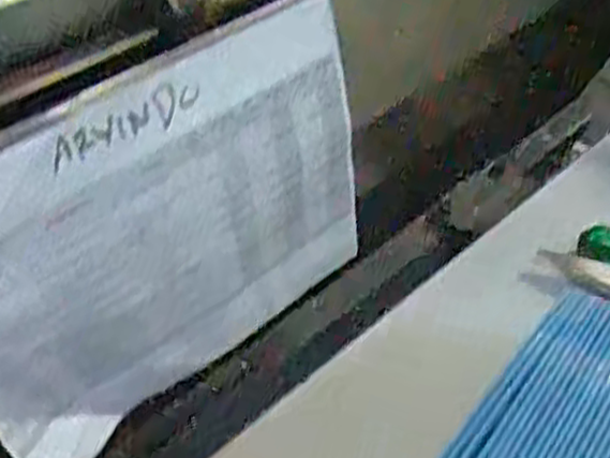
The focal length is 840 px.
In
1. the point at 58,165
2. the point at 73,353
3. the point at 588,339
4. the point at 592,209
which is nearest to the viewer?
the point at 588,339

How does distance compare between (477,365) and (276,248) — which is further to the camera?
(276,248)

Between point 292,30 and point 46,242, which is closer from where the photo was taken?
point 46,242

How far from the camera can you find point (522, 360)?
34.2 cm

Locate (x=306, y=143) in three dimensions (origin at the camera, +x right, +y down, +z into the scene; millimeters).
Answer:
(1, -56, 555)

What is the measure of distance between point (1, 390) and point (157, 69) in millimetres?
192

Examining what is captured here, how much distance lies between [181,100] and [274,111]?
0.075m

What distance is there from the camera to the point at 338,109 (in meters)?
0.565

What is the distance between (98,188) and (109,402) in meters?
0.150

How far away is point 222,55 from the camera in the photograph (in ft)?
1.611

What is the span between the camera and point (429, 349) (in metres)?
0.495

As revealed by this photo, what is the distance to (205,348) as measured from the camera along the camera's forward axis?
1.850ft

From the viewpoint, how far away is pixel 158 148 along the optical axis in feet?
1.545

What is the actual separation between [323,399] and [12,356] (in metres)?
0.171

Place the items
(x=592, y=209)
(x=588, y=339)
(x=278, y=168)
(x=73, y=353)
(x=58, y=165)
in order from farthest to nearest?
(x=592, y=209) > (x=278, y=168) > (x=73, y=353) > (x=58, y=165) > (x=588, y=339)

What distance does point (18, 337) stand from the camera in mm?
446

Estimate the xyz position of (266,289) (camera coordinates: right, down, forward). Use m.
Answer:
(-0.027, 0.041, 0.580)

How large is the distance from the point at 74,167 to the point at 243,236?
137 millimetres

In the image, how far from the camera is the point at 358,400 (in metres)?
0.474

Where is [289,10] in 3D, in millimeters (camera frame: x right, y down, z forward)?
(-9, -134, 521)

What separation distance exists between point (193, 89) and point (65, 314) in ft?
0.475

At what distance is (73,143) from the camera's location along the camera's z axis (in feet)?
1.424

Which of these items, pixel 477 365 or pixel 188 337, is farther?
pixel 188 337
